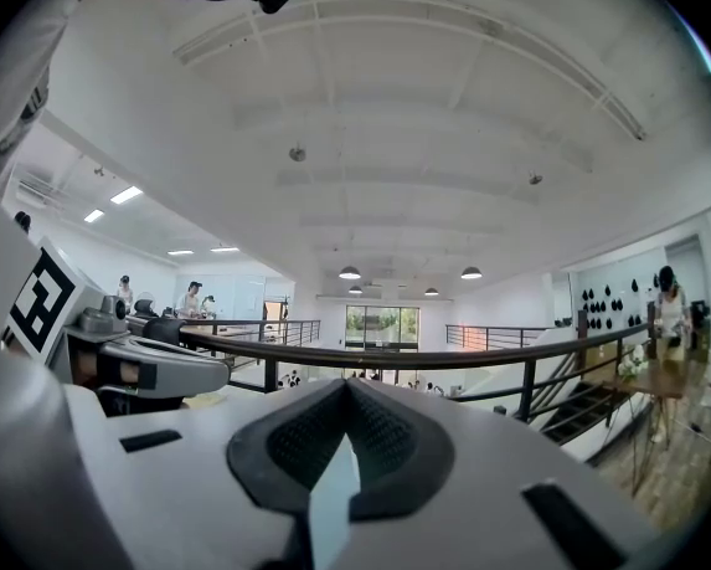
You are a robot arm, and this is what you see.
Query: Could you estimate how much farther the spot at pixel [413, 280] is from the camera than the spot at pixel [499, 361] in meters? No need to be exact.
Result: 6.3 m
Query: Check if the spot at pixel [339, 241] is closer to camera than the spot at pixel [444, 212].
Result: nope
Query: Is the spot at pixel [361, 345] nearer to the camera than the spot at pixel [393, 237], or the other way round?
Result: the spot at pixel [393, 237]
Query: Estimate the real-world distance between the spot at pixel [413, 280] and the spot at pixel [361, 345]. Report lengths in meters. No need to be exact.
Result: 3.3 m
Query: At what distance from the camera does the spot at pixel [276, 188] appear in meters? No need to be exact.
Result: 3.3 m
Query: how far the spot at pixel [276, 188] from the spot at pixel [444, 212]
Report lengths in meters. No need to be exact.
Result: 3.7 m
Query: How far is the spot at pixel [393, 237] to the spot at pixel [499, 361] in meters? No need to be exact.
Result: 4.6 m
